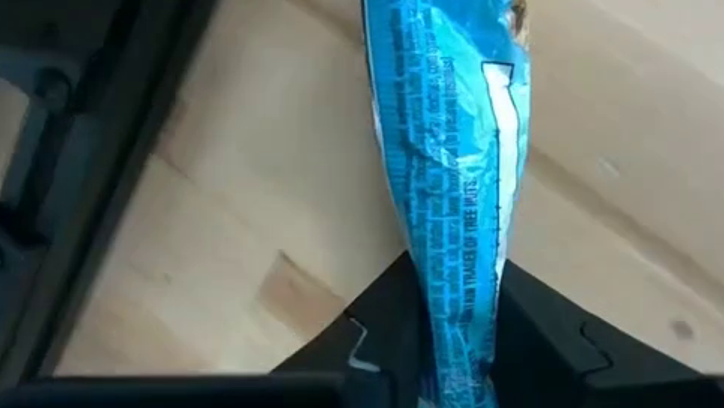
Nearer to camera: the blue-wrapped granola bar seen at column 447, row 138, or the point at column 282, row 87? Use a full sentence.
The nearer to the camera, of the blue-wrapped granola bar seen at column 447, row 138 and the point at column 282, row 87, is the blue-wrapped granola bar seen at column 447, row 138.
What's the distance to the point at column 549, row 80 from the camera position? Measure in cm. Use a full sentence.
The camera sees the point at column 549, row 80 at a depth of 9.6 centimeters.
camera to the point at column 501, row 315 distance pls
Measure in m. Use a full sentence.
The depth of the point at column 501, row 315 is 0.082 meters.
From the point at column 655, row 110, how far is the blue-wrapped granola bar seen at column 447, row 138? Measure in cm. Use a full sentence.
The point at column 655, row 110 and the blue-wrapped granola bar seen at column 447, row 138 are 4.8 centimeters apart.
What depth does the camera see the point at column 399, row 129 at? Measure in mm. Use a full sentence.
From the viewpoint of this photo, the point at column 399, row 129 is 77 millimeters away.
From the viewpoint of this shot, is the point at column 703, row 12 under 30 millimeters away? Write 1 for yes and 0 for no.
0
